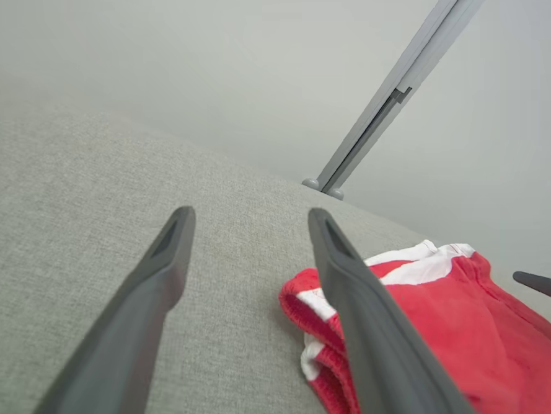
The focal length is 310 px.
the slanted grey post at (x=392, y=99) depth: 24 inches.
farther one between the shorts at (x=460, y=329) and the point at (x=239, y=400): The shorts at (x=460, y=329).
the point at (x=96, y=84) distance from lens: 22 inches.
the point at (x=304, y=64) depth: 22 inches.
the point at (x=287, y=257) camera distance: 10 inches.
